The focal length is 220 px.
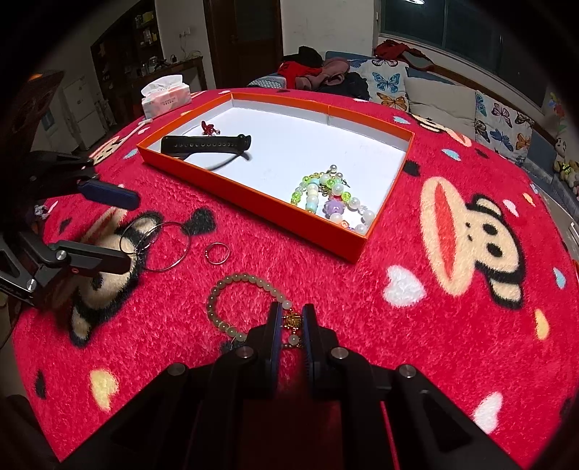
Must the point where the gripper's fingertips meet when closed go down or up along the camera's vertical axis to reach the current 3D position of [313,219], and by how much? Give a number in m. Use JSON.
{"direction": "up", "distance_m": 0.055}

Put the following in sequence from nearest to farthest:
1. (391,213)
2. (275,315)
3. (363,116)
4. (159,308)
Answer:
(275,315), (159,308), (391,213), (363,116)

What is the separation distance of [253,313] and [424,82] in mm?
1803

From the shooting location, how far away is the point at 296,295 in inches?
5.31

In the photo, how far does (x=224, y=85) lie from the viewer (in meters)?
1.93

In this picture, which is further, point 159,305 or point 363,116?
point 363,116

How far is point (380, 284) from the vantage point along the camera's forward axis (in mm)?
136

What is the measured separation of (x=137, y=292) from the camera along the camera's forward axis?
0.435ft

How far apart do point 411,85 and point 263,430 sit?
1.84m

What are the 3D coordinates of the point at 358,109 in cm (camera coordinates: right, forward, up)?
(11.7, 31.5, 24.1)

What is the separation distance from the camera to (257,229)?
0.17m

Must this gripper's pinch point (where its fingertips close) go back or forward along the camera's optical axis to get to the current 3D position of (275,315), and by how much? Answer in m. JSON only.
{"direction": "back", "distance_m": 0.023}

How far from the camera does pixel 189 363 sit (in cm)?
10.7

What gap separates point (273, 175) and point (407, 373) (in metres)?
0.19

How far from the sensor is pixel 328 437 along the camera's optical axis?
82 mm

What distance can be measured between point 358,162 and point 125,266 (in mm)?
227

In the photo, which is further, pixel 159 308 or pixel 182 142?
pixel 182 142

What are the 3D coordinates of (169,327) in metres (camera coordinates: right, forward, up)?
(-0.076, 0.119, -0.049)

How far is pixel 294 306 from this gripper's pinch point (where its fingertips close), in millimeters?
3

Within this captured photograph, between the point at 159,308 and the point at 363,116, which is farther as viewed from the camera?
the point at 363,116

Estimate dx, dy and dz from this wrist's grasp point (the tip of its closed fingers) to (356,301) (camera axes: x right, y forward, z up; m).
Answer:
(0.040, 0.001, 0.004)

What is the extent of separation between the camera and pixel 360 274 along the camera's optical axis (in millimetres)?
141

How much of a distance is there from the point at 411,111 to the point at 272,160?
5.168 ft

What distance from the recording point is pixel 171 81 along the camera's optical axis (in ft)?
1.23

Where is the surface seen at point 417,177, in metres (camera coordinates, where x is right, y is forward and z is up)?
(0.137, 0.203, 0.078)

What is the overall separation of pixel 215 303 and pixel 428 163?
0.27 metres

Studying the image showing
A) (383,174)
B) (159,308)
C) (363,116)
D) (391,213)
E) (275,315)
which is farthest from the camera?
(363,116)
